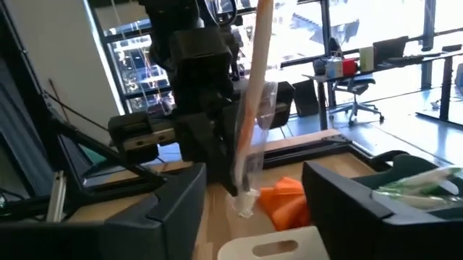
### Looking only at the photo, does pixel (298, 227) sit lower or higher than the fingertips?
In the photo, pixel (298, 227) appears lower than the fingertips.

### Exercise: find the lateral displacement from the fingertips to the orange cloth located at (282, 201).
Close to 7.6 cm right.

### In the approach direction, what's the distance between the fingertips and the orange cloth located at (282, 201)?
I'd say 26.8 cm.

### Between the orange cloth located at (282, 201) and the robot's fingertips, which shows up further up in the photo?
The robot's fingertips are further up in the photo.

